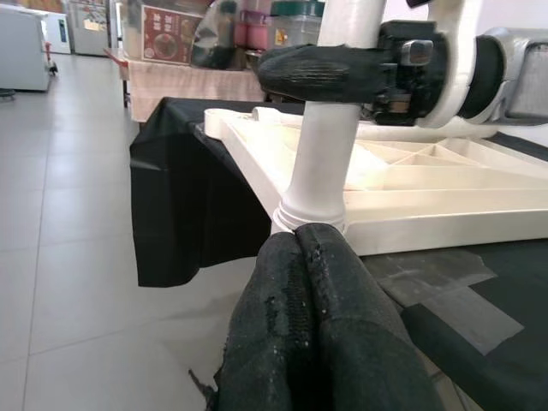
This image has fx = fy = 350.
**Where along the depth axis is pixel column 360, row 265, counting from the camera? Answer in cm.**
7.2 centimetres

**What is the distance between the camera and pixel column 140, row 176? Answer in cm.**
76.3 centimetres

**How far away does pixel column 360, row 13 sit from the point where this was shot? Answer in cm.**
18.5 centimetres

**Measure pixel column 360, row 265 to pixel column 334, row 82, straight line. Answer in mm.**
138 millimetres

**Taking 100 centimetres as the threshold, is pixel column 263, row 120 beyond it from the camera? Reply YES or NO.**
NO

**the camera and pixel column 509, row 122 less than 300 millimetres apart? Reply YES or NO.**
YES

